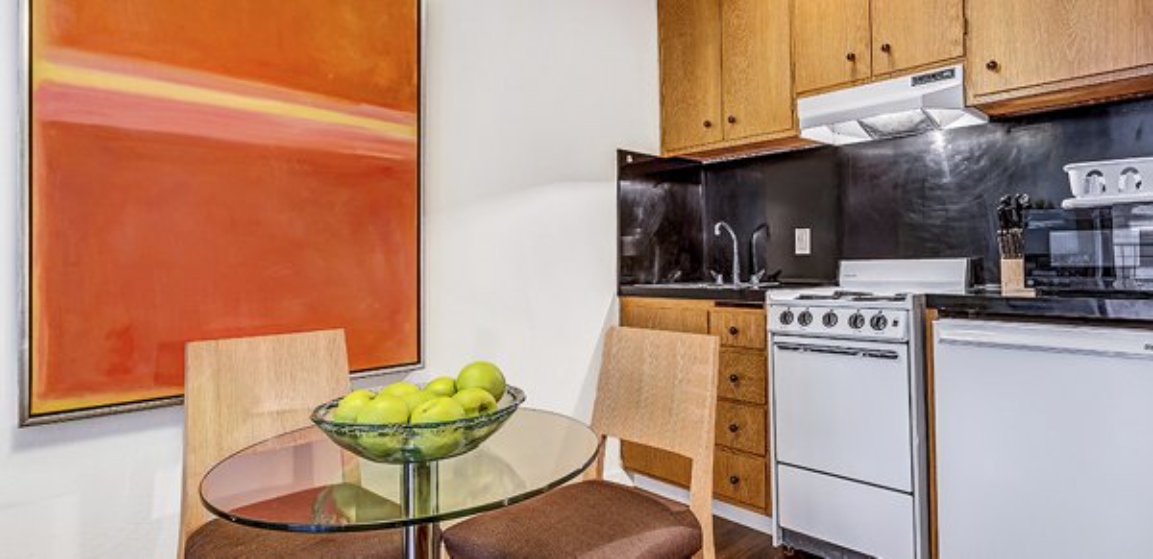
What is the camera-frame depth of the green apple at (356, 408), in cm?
110.4
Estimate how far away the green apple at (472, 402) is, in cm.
115.6
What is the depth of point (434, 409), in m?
1.070
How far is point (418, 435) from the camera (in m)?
1.060
